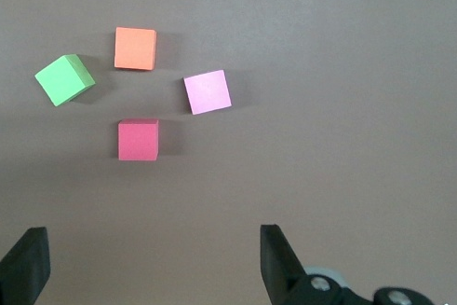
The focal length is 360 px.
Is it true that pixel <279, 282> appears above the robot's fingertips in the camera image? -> No.
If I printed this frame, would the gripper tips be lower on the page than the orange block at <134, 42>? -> Yes.
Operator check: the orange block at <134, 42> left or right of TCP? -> Left.
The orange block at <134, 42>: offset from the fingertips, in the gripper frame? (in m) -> Left 0.055 metres; up 0.101 metres; forward 0.411 metres.
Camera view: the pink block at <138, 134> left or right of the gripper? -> Left.
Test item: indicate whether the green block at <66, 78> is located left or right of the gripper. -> Left.
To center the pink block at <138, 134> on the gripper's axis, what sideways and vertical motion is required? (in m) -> Left 0.051 metres; down 0.044 metres.
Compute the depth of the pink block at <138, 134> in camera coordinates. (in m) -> Approximately 0.575 metres.
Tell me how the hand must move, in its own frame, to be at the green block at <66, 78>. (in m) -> Left 0.161 metres; up 0.045 metres; forward 0.408 metres.
